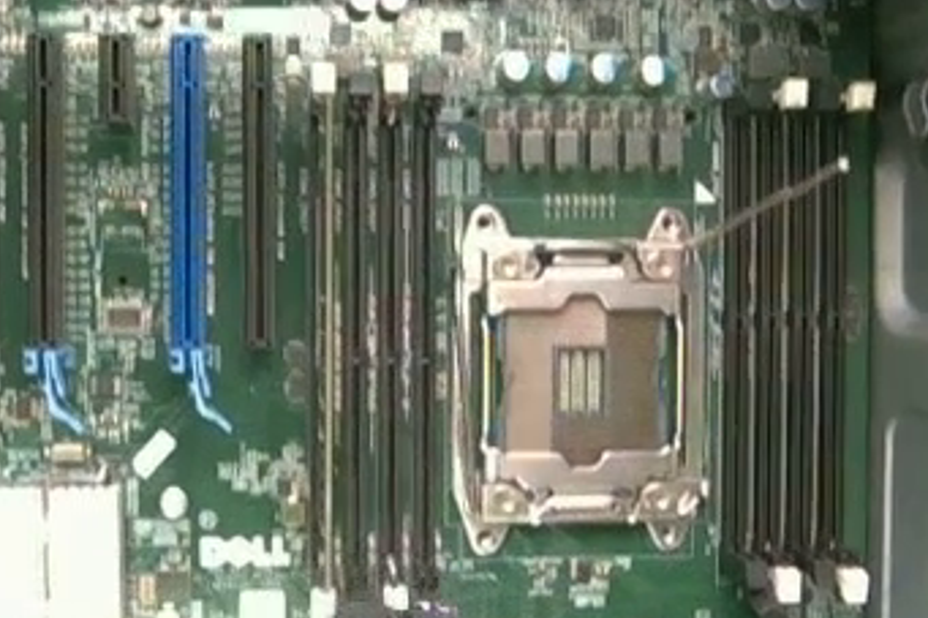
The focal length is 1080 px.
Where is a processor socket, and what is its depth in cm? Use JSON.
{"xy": [583, 377], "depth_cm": 32.0}
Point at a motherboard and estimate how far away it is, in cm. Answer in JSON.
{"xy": [406, 254], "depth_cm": 31.7}
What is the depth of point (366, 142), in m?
0.314
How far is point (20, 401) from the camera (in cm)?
31.3
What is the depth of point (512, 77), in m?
0.311
